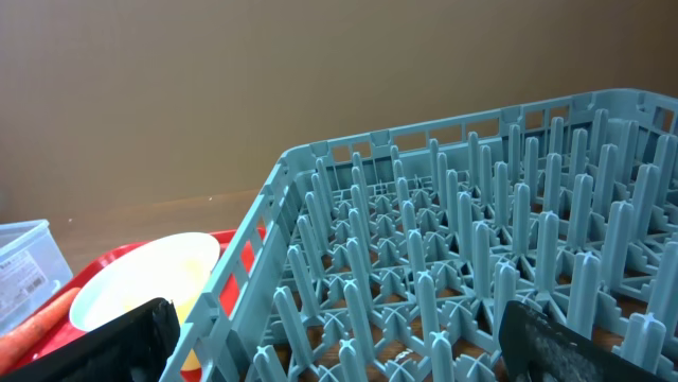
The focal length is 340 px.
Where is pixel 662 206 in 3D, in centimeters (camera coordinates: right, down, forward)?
(34.7, 1.8, 36.2)

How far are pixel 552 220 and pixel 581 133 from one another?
0.665 ft

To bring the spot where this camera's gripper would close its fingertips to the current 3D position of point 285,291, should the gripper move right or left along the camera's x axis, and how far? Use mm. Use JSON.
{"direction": "left", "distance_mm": 39}

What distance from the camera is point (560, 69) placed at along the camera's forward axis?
54.2cm

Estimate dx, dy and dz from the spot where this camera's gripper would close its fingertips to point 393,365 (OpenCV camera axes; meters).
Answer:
(0.045, 0.102, 0.172)

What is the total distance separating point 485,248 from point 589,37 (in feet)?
1.452

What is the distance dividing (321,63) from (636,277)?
0.493m

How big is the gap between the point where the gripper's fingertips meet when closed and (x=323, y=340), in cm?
22.4

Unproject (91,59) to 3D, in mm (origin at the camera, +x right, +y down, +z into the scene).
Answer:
(-443, -235, 616)

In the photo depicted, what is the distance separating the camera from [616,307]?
10.58 inches

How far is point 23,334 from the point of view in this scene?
41.0 cm

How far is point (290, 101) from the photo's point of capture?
0.608 metres

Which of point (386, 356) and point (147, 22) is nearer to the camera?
point (386, 356)

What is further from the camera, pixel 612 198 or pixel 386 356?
pixel 612 198

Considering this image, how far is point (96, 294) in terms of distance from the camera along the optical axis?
1.441ft

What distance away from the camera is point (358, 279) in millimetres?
330

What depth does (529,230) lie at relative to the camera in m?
0.359

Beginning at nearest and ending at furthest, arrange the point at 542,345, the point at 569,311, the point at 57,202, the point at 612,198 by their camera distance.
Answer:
the point at 542,345, the point at 569,311, the point at 612,198, the point at 57,202

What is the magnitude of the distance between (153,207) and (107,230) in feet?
0.303

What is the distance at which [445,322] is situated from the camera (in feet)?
0.954

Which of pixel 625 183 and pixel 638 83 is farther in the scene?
pixel 638 83

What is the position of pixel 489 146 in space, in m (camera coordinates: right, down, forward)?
(0.217, -0.060, 0.483)

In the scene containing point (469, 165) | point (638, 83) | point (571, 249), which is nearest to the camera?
point (571, 249)

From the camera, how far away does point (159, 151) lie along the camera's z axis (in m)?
0.679

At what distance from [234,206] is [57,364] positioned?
594 mm

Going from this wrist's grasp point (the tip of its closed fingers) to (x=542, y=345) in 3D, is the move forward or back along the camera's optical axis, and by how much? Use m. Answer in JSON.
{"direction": "back", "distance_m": 0.020}

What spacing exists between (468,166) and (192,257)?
407 millimetres
